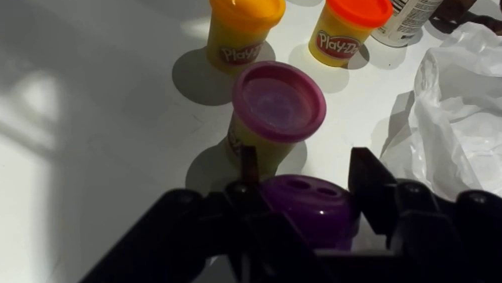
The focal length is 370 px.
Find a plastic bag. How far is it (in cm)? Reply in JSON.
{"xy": [475, 140], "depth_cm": 27.3}
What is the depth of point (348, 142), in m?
0.252
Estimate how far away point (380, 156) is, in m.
0.251
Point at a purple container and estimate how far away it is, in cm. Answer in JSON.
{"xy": [315, 204], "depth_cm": 13.8}
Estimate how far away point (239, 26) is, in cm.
22.9
